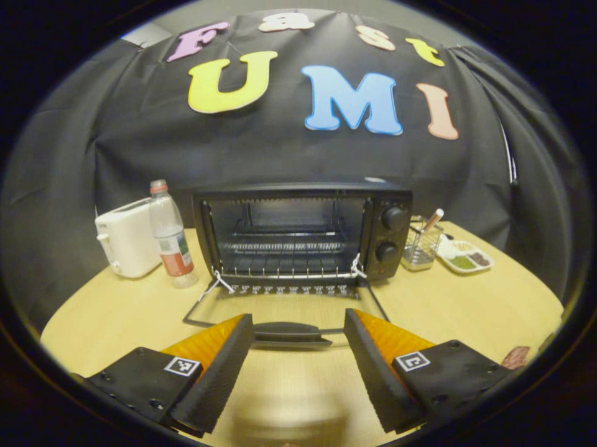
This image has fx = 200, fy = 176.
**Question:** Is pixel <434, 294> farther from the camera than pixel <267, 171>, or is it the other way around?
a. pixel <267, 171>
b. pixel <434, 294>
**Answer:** a. pixel <267, 171>

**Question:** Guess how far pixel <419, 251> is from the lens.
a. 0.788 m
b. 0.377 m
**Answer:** b. 0.377 m

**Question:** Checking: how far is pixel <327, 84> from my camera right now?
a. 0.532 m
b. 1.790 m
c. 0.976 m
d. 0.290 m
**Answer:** a. 0.532 m

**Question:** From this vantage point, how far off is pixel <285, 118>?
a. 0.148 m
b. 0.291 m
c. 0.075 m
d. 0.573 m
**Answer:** d. 0.573 m

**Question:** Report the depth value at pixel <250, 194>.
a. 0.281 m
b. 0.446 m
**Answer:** a. 0.281 m

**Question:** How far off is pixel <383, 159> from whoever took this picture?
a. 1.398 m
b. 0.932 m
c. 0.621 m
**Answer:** c. 0.621 m

